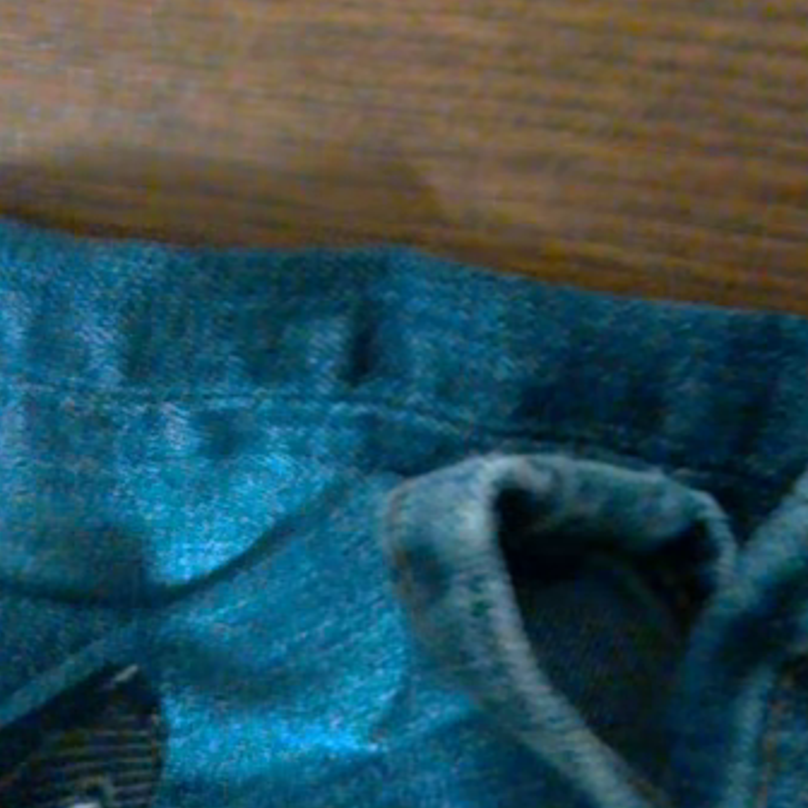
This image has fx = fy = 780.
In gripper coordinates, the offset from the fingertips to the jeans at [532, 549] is 0.9 cm right, 2.1 cm up and 0.3 cm forward.
